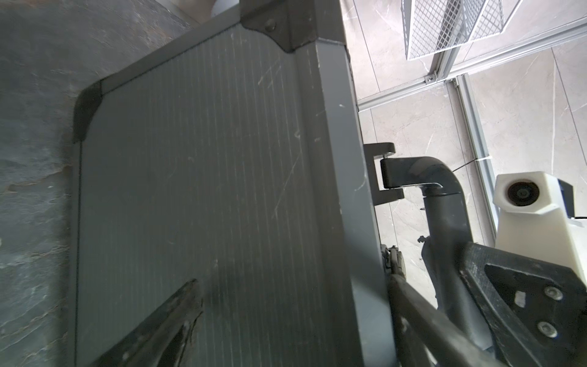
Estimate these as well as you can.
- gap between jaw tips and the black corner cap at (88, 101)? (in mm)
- 195 mm
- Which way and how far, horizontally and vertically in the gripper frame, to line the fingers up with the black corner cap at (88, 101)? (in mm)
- 154 mm to the left; 66 mm up
